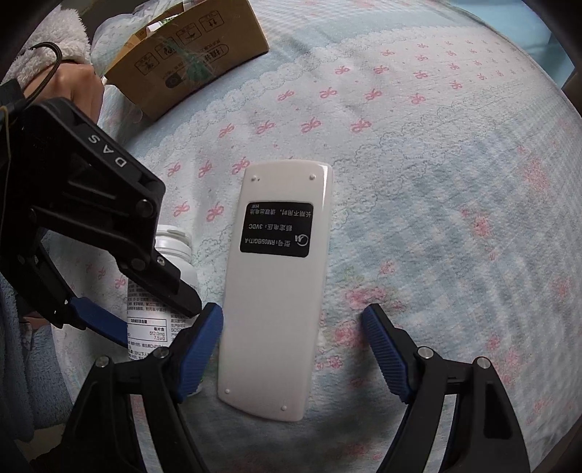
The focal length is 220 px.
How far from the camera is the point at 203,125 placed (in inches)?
6.55

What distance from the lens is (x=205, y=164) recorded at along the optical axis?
15.5 cm

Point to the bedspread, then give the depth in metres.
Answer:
[436, 181], 0.111 metres

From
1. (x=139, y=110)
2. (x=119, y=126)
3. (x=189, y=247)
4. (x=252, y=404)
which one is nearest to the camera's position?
(x=252, y=404)

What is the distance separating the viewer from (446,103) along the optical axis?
11.8cm

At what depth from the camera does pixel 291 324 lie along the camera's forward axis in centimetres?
10.5

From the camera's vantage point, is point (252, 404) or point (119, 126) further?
point (119, 126)

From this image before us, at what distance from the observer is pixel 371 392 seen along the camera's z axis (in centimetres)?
9.6

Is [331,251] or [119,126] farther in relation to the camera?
[119,126]

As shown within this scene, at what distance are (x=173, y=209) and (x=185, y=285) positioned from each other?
7.4cm

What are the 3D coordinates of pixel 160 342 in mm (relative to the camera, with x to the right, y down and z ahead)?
(-70, 50, 96)

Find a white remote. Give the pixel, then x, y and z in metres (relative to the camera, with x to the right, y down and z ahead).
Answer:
(276, 291), at (-0.007, 0.022, 0.110)

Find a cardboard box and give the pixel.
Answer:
(189, 54)

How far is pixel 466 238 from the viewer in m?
0.100

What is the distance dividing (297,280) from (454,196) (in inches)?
4.23

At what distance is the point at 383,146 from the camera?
0.123 m

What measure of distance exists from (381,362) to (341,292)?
0.043m

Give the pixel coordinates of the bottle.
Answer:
(174, 262)

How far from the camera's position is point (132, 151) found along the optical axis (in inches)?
7.52

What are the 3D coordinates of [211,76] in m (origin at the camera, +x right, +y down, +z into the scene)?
(-0.088, -0.189, 0.181)
